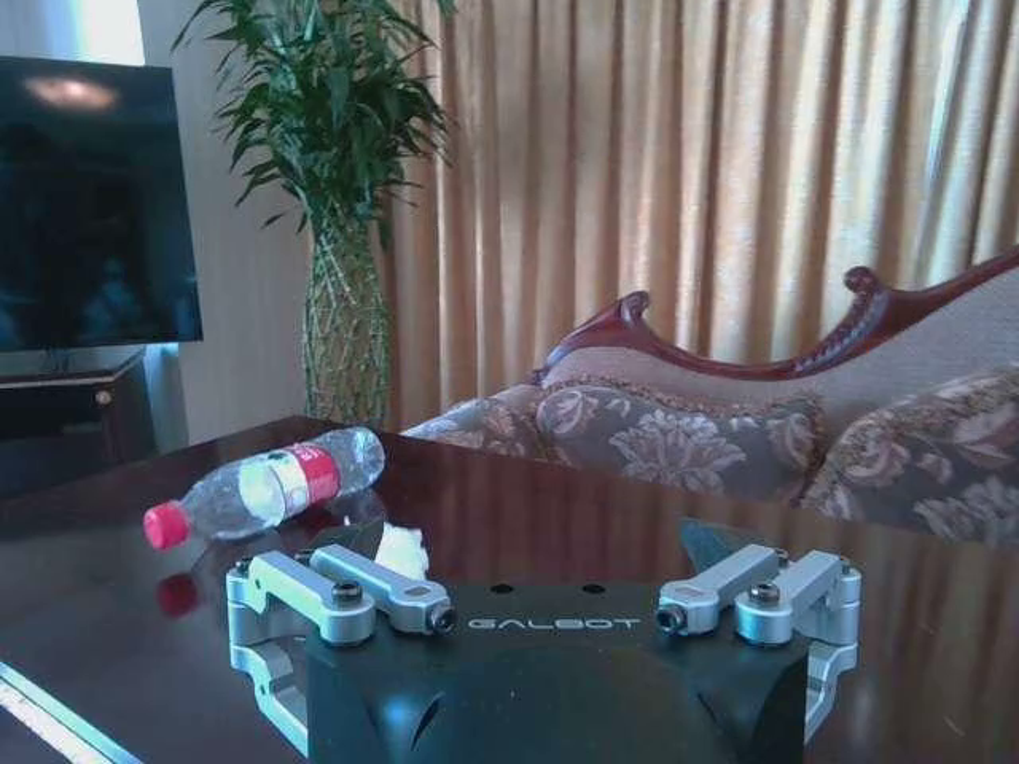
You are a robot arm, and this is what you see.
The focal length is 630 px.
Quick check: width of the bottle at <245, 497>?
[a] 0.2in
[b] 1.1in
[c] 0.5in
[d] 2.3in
[d] 2.3in
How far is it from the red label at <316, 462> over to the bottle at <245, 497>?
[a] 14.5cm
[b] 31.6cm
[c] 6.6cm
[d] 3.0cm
[c] 6.6cm
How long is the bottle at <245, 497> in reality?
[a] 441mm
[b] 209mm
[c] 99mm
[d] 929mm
[b] 209mm
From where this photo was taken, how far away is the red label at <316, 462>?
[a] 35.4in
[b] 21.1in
[b] 21.1in
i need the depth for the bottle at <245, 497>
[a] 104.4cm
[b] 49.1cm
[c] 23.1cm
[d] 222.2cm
[b] 49.1cm
